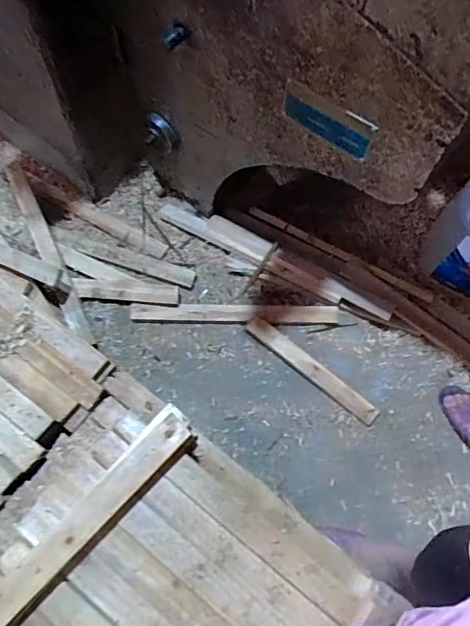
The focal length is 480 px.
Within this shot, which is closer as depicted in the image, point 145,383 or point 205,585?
point 205,585

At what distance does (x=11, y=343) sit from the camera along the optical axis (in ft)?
2.590

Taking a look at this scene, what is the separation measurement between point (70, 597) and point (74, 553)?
0.057 m

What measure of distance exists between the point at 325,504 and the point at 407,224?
66.3cm

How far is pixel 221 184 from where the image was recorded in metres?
1.060

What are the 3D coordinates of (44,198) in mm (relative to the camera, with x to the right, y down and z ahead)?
(-470, -282, 1179)

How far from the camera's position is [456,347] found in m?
1.089

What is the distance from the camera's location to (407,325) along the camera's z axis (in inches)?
43.54

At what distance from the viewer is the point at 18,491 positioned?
2.301 feet

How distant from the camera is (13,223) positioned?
118.3 centimetres

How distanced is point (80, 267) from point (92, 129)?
31.7 centimetres

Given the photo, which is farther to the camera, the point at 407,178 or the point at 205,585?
the point at 407,178

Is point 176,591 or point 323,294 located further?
point 323,294

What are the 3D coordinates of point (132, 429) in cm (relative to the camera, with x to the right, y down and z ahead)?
(-14.4, 16.3, 66.9)

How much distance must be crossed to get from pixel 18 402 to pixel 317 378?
61.5 cm

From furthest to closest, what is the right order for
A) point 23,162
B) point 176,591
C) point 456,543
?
point 23,162 > point 456,543 > point 176,591

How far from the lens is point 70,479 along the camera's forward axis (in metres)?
0.636

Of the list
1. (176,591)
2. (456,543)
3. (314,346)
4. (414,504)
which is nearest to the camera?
(176,591)

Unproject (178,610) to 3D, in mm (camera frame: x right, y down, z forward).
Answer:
(-70, 370, 593)

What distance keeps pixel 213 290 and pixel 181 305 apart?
83mm

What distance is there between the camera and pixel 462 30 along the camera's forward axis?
0.507 m

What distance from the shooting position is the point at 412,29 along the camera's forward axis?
54.4 cm

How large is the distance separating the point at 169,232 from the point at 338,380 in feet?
1.788
